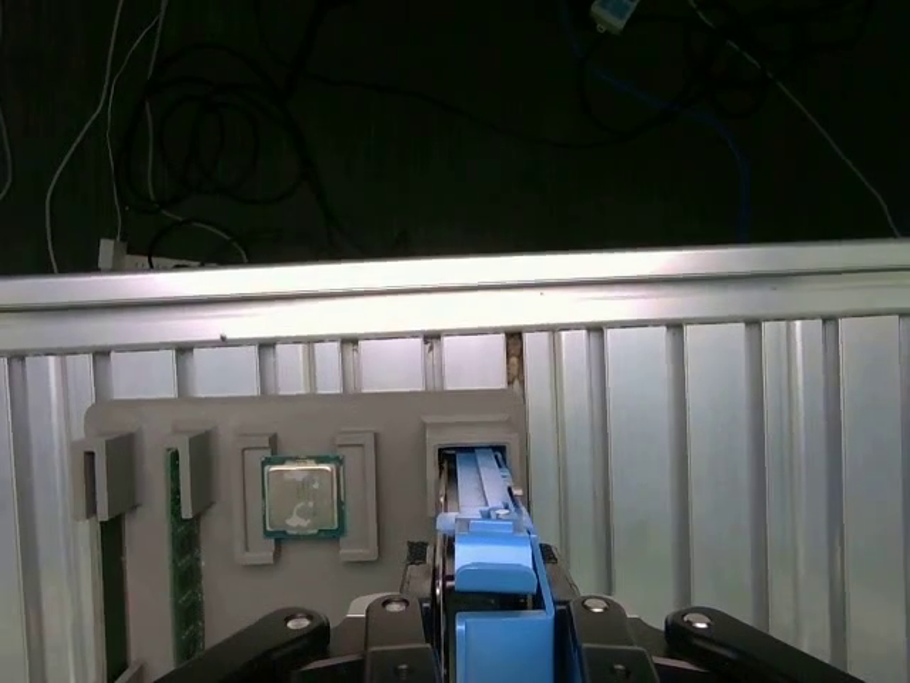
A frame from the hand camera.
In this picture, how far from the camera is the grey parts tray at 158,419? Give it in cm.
26.0 cm

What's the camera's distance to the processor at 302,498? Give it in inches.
9.9 in

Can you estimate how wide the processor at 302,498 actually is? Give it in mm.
36 mm

